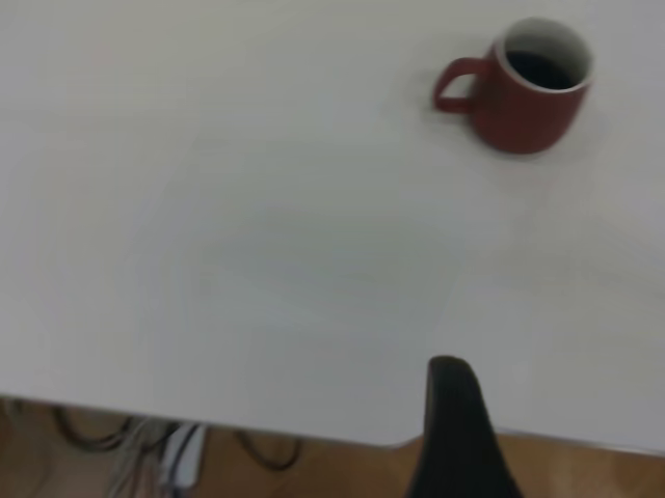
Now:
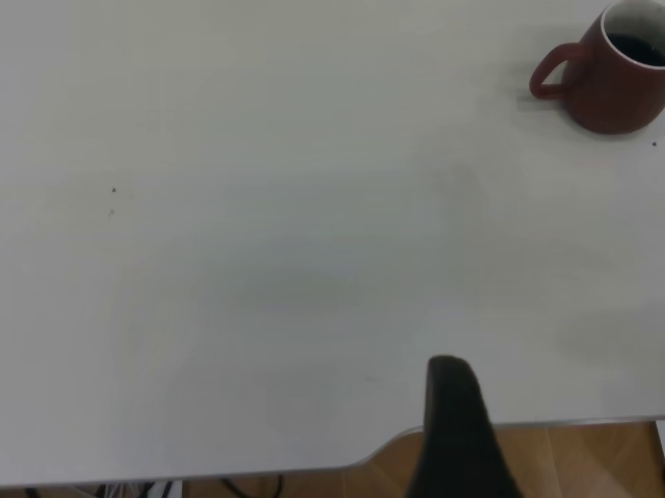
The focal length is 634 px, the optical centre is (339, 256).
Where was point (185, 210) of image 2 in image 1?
[263, 172]
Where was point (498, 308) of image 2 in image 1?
[555, 320]
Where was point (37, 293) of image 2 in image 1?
[115, 229]
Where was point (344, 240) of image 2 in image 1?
[412, 227]
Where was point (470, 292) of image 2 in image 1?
[530, 298]
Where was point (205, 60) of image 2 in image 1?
[304, 29]
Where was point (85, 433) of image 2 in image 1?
[141, 368]
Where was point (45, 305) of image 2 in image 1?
[120, 242]
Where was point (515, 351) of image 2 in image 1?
[566, 365]
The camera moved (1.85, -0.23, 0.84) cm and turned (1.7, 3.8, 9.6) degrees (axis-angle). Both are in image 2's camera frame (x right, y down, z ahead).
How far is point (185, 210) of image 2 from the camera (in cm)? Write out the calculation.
Same point in image 1: (263, 172)
Lens distortion: small
Corrected for the turn = (263, 172) rotated by (-1.7, -3.8, -9.6) degrees = (209, 208)
Parallax in x = 209 − 185 = 24 px
Pixels from centre = 209 − 339 = -130 px
Depth = (focal length × move right − pixels from centre × move ahead) / parallax = (634 × 1.85 − (-130) × 0.84) / 24 = (1172.9 − (-109.2)) / 24 = 1282.1 / 24 = 53.4 cm
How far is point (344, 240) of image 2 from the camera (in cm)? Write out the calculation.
Same point in image 1: (412, 227)
Lens distortion: small
Corrected for the turn = (412, 227) rotated by (-1.7, -3.8, -9.6) degrees = (366, 238)
Parallax in x = 366 − 344 = 22 px
Pixels from centre = 366 − 339 = 27 px
Depth = (focal length × move right − pixels from centre × move ahead) / parallax = (634 × 1.85 − 27 × 0.84) / 22 = (1172.9 − 22.68) / 22 = 1150.22 / 22 = 52.3 cm
